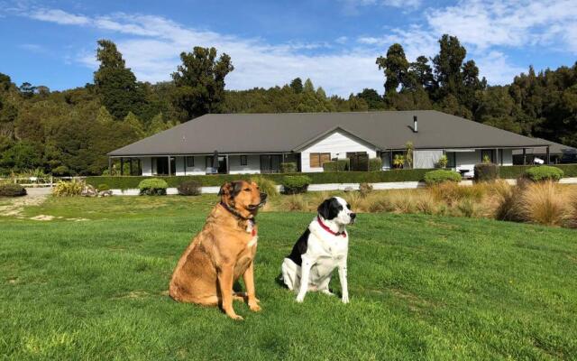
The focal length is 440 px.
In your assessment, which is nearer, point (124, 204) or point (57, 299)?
point (57, 299)

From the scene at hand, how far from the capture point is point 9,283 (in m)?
5.72

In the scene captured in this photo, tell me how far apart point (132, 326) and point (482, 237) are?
30.3 ft

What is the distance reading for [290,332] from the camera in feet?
13.1

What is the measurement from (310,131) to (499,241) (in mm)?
33442

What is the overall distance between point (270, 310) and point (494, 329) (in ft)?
7.55

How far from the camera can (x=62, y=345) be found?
3344 mm

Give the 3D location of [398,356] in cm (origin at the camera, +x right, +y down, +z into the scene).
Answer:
(91, 144, 360)

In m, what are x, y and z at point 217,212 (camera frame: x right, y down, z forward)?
(-0.74, 0.34, 4.60)

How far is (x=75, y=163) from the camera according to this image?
51.2 m

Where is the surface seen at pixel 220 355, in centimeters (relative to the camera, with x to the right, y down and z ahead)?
(-54, 139, 350)

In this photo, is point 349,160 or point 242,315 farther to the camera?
point 349,160

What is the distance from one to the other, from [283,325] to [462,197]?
15019 millimetres

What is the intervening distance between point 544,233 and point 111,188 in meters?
29.4

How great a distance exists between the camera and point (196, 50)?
57.8m

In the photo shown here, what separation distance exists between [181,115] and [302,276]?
193ft

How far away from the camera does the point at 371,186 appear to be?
32094 millimetres

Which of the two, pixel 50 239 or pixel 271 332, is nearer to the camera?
pixel 271 332

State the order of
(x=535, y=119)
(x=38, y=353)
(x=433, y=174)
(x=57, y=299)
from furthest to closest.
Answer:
(x=535, y=119), (x=433, y=174), (x=57, y=299), (x=38, y=353)

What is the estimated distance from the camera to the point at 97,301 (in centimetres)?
475

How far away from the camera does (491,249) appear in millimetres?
9203

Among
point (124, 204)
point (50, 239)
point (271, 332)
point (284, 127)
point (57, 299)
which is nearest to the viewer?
point (271, 332)

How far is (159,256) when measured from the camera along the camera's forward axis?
7660 mm
